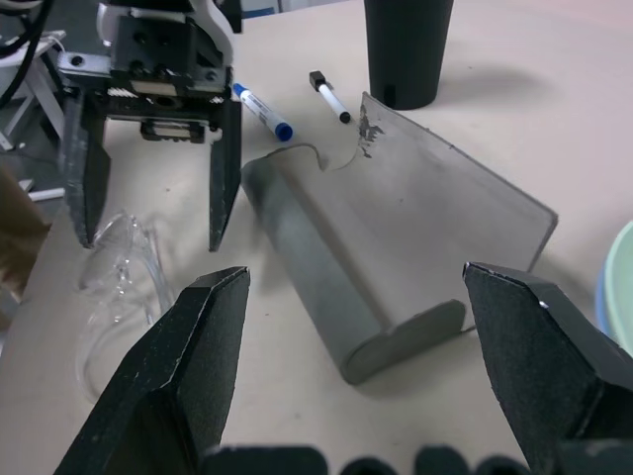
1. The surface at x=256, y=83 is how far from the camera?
16.0 inches.
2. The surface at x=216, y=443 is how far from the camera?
2.9 inches.
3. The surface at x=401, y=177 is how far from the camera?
8.6 inches.
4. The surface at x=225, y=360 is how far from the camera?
3.2 inches.
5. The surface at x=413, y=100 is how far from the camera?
12.5 inches.
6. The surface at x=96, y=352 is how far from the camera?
7.2 inches.
